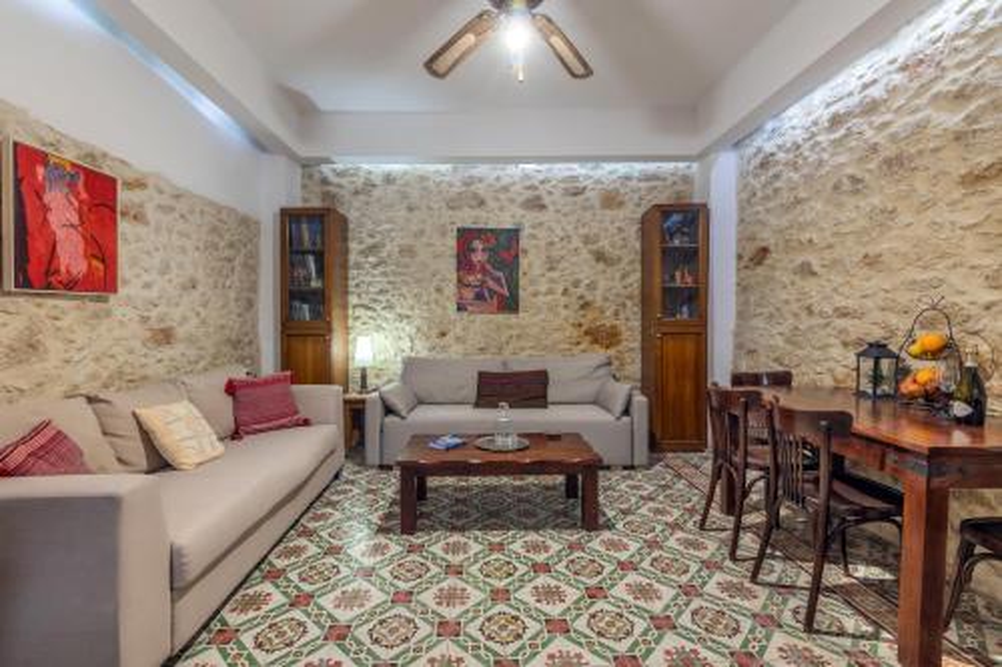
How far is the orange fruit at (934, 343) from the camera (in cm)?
239.6
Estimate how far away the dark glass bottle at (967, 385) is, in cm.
213.5
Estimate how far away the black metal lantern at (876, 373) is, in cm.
278.5
